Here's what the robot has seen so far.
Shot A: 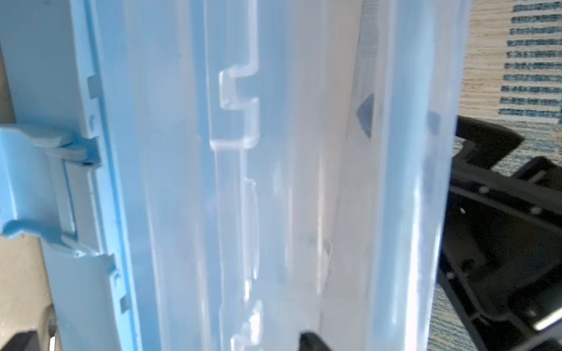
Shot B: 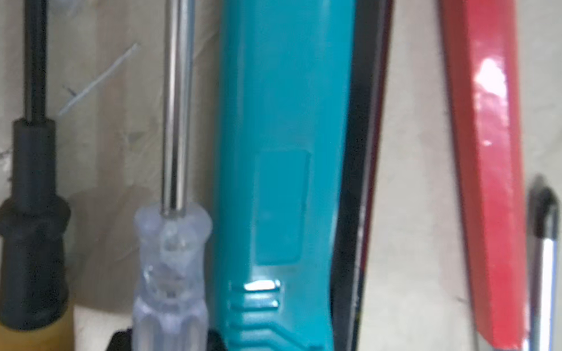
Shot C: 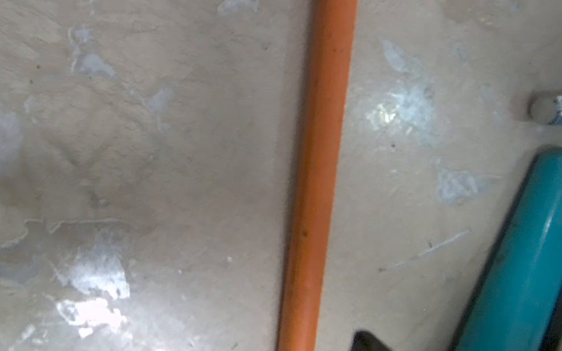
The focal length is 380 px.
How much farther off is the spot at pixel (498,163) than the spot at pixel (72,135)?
around 3.0 in
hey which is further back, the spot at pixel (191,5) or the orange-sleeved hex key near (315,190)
the orange-sleeved hex key near (315,190)
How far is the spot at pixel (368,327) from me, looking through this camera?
around 6.5 in
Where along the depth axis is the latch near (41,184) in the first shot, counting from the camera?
around 5.3 in
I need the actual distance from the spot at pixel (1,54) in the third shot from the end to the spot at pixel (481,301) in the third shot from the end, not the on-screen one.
around 8.6 in
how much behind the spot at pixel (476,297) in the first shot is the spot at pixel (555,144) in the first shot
around 17.7 in
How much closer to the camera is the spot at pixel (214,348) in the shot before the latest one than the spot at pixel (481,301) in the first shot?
3.8 in
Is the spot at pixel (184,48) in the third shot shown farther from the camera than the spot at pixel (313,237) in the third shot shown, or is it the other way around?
the spot at pixel (313,237) in the third shot shown
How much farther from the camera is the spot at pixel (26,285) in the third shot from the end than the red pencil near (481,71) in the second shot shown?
3.1 in
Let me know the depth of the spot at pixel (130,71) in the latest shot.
around 4.2 in
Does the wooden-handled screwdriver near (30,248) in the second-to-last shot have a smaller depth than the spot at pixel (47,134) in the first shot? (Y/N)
Y
